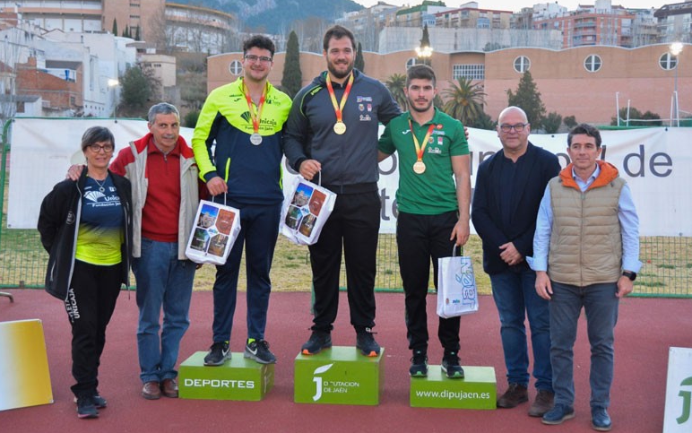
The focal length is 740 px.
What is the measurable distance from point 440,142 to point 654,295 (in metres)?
5.09

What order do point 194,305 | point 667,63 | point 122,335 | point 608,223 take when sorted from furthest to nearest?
point 667,63
point 194,305
point 122,335
point 608,223

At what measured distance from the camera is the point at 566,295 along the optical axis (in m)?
4.65

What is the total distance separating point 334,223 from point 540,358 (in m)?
1.69

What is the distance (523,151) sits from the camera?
199 inches

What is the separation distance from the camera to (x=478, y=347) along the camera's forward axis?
21.9ft

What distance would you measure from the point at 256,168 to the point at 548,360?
2396 millimetres

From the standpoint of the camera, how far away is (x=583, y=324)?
7.66 m

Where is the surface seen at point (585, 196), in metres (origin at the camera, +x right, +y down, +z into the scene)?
(1.49, -0.12, 4.57)

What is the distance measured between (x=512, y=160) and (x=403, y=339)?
8.21 feet

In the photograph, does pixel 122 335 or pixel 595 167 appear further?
pixel 122 335

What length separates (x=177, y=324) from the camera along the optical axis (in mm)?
5341

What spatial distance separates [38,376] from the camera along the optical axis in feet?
16.7

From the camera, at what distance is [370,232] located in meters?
5.19

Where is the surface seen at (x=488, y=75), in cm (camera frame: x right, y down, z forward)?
(1521, -1497, 7841)

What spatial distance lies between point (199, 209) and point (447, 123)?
179 centimetres

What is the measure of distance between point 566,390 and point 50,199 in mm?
3545

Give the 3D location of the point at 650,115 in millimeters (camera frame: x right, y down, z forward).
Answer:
(28891, -9617, 69983)

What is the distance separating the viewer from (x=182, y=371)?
17.0 ft

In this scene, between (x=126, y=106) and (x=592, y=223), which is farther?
(x=126, y=106)

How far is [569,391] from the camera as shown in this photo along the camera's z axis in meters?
4.78

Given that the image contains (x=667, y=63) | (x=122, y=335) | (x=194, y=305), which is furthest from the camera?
(x=667, y=63)

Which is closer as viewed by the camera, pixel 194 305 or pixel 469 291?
pixel 469 291
